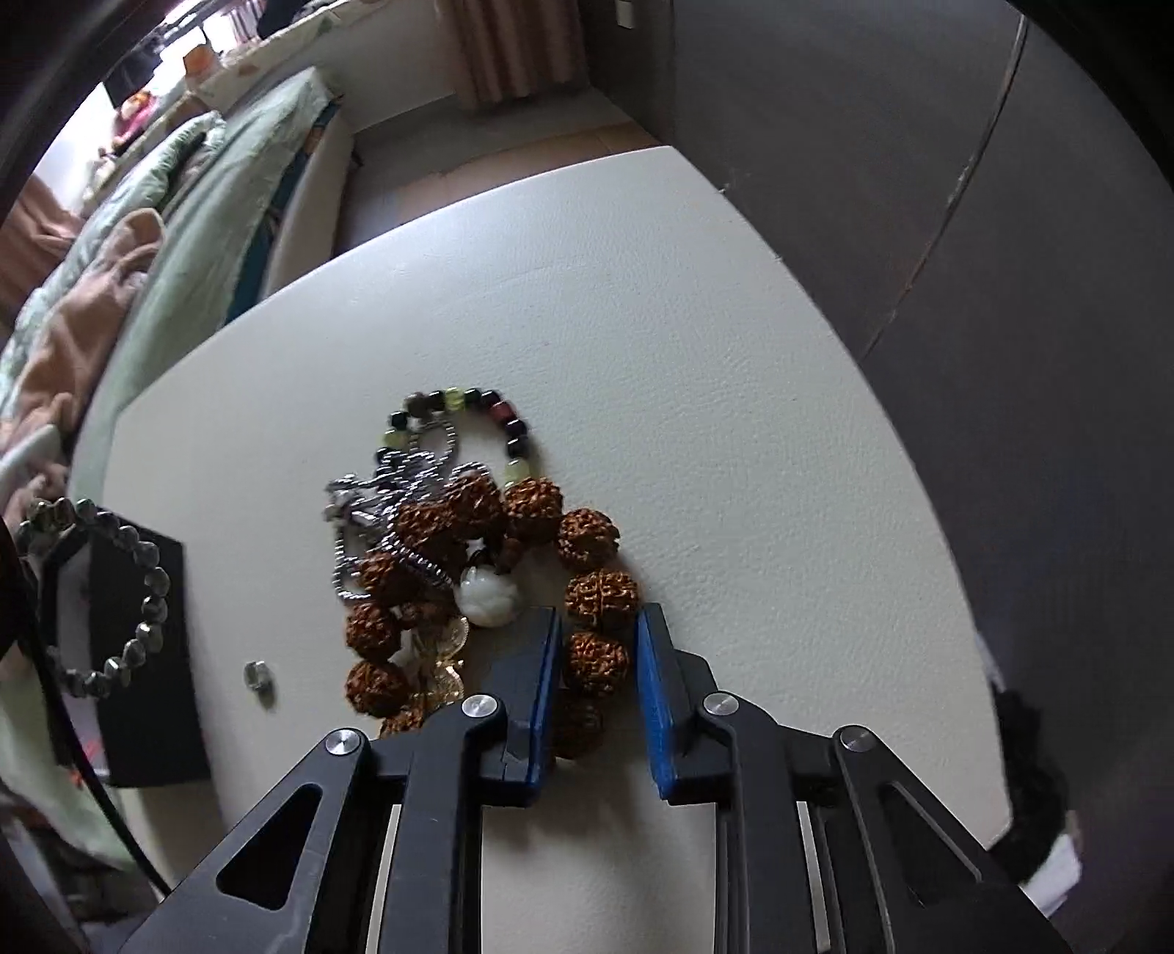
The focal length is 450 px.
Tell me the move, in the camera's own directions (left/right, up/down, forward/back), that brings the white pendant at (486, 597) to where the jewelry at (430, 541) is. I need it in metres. Left 0.017 m / up 0.015 m / forward 0.001 m
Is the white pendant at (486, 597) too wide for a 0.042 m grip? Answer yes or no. No
